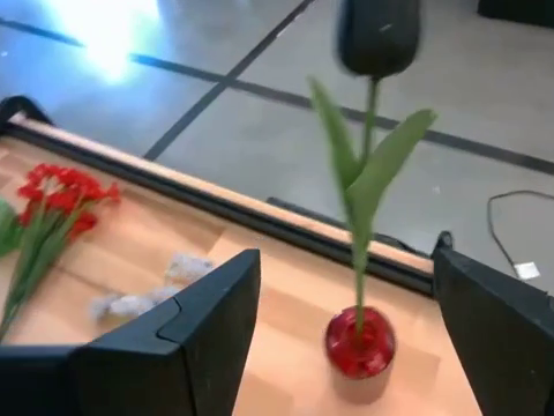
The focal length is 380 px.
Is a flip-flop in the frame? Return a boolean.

False

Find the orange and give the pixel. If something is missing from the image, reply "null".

null

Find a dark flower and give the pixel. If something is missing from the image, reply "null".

<377, 32>

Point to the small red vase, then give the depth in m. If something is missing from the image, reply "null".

<359, 342>, 0.260 meters

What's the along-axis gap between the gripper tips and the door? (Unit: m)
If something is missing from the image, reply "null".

null

